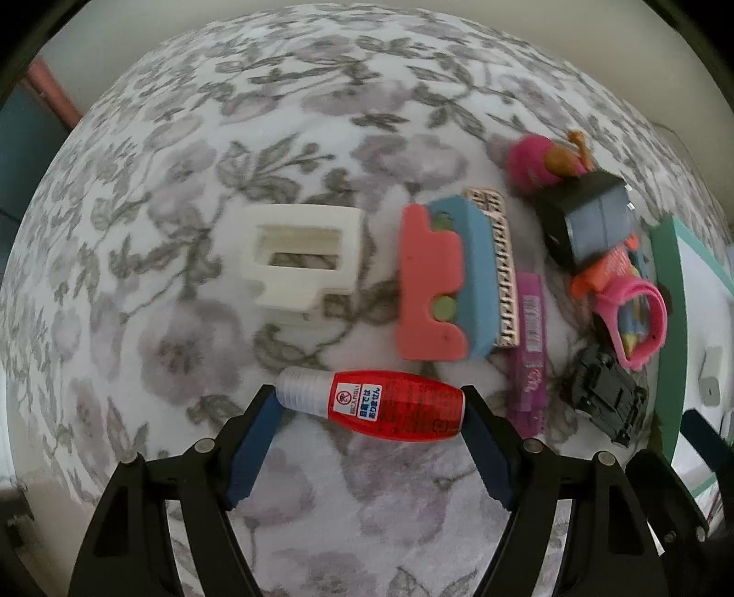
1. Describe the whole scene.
A black two-fingered gripper is around a red bottle with a whitish cap, above a floral-patterned cloth. Beyond it are a white plastic piece with a rectangular opening and a group of red, blue and patterned pieces standing side by side. On the right are a purple stick-shaped item, a jumble of small colourful and black objects, and part of a white board or tray with a green edge.
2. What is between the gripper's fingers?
A red bottle with a white cap
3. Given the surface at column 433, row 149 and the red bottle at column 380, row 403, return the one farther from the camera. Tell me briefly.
Farther: the surface at column 433, row 149
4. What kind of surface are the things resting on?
A white cloth with a grey floral print
